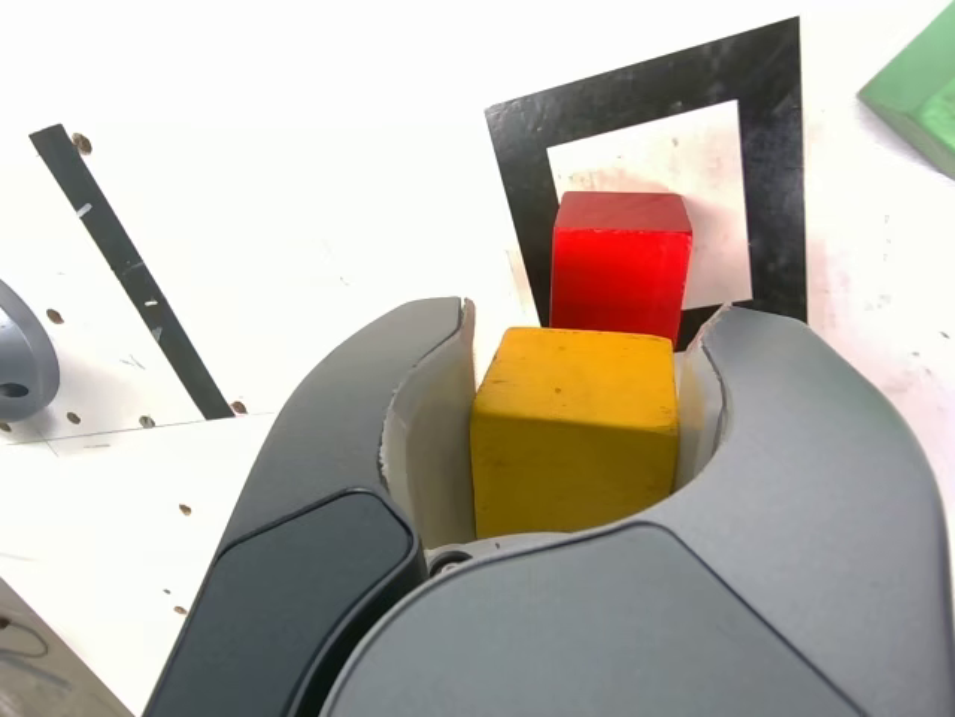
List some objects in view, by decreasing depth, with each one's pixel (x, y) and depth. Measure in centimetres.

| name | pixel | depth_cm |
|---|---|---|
| red cube | [621, 260] | 17.2 |
| green block | [913, 94] | 14.5 |

